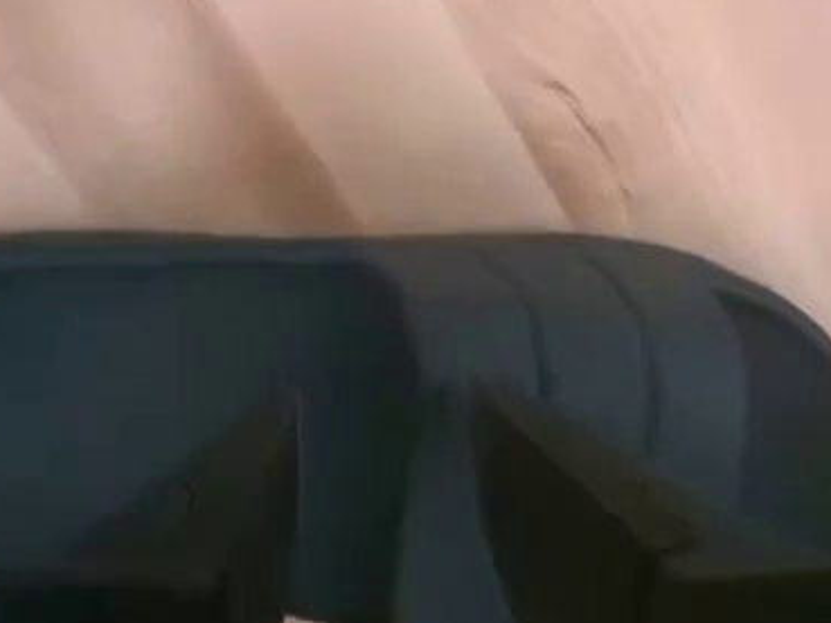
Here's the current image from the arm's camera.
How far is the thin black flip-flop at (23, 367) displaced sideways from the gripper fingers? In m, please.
0.079 left
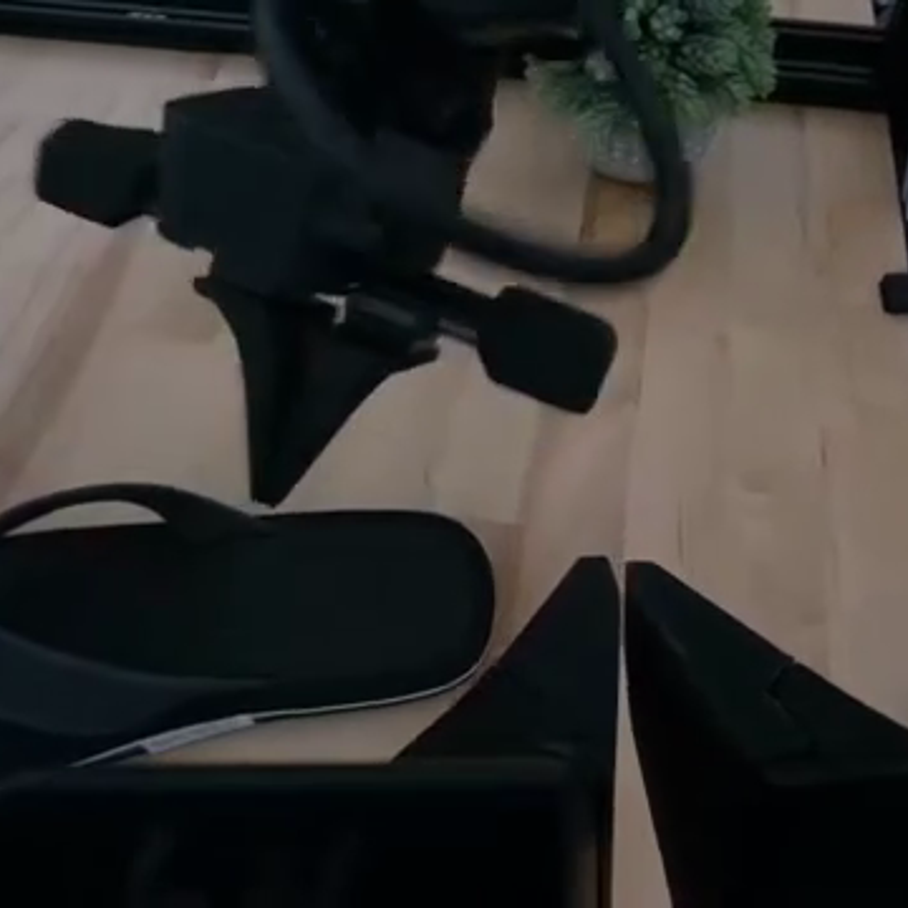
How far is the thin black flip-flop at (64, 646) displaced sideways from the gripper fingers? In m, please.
0.211 left
